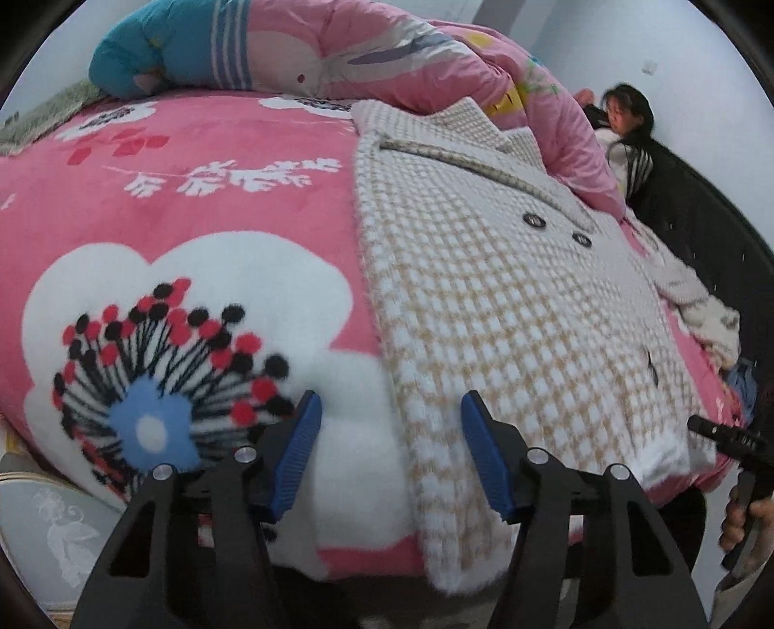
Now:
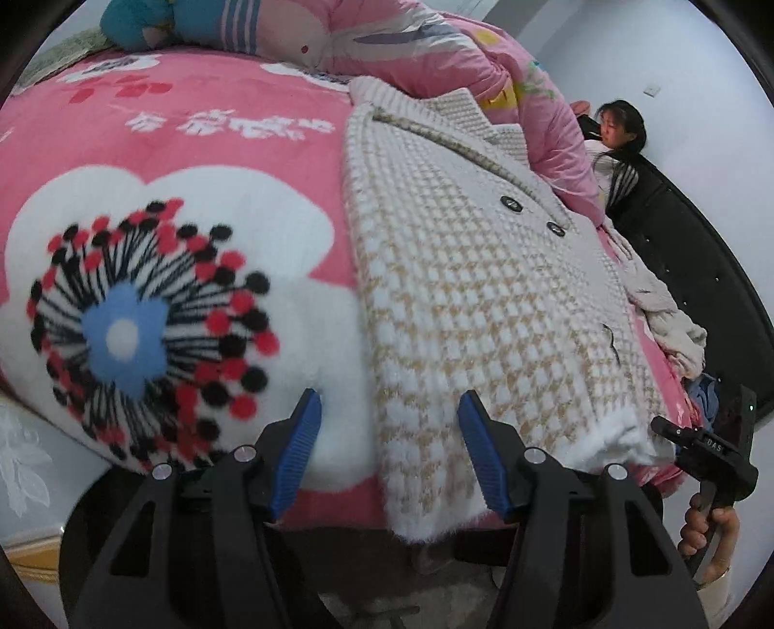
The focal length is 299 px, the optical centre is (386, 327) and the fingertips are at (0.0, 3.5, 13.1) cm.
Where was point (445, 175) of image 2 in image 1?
[463, 204]
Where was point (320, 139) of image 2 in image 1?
[327, 180]
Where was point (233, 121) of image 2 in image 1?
[234, 174]
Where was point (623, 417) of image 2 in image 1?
[663, 445]
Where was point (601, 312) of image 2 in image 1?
[635, 325]
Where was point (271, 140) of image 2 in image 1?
[275, 191]
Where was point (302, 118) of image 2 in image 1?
[306, 159]
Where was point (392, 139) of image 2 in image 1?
[402, 169]
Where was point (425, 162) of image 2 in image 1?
[441, 191]
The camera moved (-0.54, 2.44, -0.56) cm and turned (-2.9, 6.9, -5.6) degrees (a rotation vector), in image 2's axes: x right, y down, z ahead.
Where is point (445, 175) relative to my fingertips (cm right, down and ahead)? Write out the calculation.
In image 1: (463, 204)
Lens distortion: too large to triangulate
Depth by eye ≈ 24.0 cm
Right of the camera ≈ 5.3 cm
Down from the camera ≈ -13.6 cm
Offset = (right, down, depth) - fingertips = (5.3, -13.6, 24.0) - (0.0, 3.5, 13.1) = (5.3, -17.1, 10.9) cm
Between the fingers? no
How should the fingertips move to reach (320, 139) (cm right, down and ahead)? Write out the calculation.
In image 1: (327, 180)
Lens distortion: too large to triangulate
Depth by eye ≈ 21.2 cm
Right of the camera ≈ -5.6 cm
Down from the camera ≈ -16.0 cm
Offset = (right, down, depth) - fingertips = (-5.6, -16.0, 21.2) - (0.0, 3.5, 13.1) = (-5.6, -19.5, 8.1) cm
Between the fingers? no
